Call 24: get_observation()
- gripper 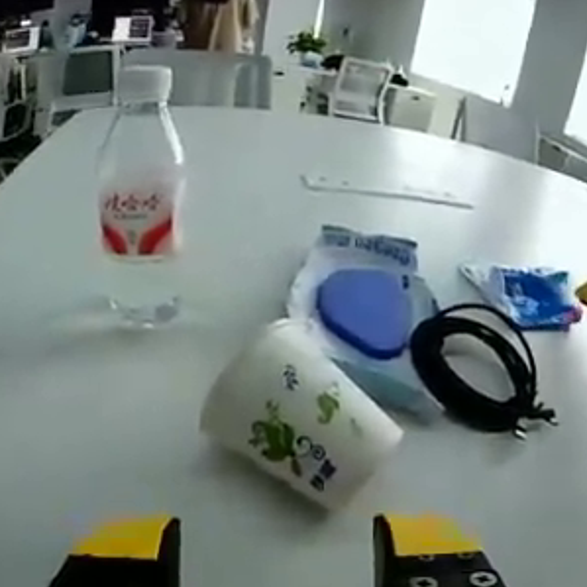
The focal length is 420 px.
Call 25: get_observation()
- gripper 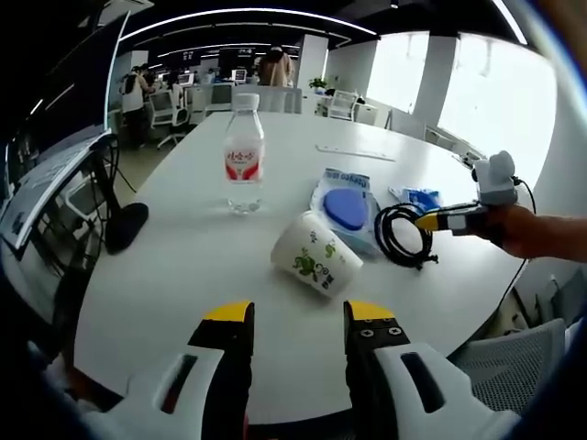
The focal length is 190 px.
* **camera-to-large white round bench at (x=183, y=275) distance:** 193 mm.
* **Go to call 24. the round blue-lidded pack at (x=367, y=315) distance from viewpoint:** 306 mm.
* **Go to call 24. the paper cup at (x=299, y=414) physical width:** 80 mm.
